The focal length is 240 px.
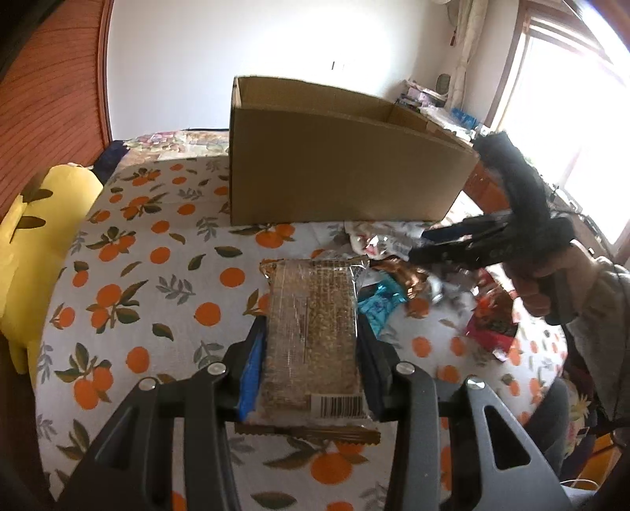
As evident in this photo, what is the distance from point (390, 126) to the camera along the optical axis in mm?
188

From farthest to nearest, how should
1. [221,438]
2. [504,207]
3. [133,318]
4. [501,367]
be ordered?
[504,207]
[501,367]
[133,318]
[221,438]

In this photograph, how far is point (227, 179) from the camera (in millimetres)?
291

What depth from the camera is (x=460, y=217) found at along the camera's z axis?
36.6 cm

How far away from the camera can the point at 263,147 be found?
177 millimetres

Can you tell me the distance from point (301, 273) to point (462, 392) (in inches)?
3.78

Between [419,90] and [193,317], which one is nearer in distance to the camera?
[193,317]

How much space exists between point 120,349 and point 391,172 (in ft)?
0.965

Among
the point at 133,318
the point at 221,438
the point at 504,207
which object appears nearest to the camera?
the point at 221,438

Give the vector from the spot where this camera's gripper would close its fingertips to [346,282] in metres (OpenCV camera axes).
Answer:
(0.017, -0.023, -0.007)

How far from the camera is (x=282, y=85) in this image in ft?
1.032

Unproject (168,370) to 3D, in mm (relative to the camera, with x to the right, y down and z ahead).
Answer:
(-98, 75, 131)

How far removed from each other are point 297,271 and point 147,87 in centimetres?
205.6

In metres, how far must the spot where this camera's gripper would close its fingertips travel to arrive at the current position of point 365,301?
0.072

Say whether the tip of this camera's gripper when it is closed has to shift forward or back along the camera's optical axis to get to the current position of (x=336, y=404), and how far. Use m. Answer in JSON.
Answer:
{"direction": "back", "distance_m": 0.042}

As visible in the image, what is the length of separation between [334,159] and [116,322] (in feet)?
0.762

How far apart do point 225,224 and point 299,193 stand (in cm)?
8.2

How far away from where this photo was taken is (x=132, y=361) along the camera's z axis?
125 millimetres

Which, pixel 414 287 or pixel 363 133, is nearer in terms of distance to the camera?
pixel 363 133

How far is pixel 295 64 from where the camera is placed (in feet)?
4.577

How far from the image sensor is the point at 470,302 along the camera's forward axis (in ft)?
0.767

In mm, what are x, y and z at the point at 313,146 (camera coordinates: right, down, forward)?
(0, -96, 189)

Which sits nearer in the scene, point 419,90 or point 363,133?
point 363,133

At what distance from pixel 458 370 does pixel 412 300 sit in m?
0.083

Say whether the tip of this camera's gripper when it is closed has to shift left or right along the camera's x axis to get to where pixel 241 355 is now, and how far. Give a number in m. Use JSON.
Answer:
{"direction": "left", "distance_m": 0.028}

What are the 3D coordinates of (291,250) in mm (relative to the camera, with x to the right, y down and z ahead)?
(-20, -9, 229)

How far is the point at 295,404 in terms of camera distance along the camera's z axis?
90 millimetres
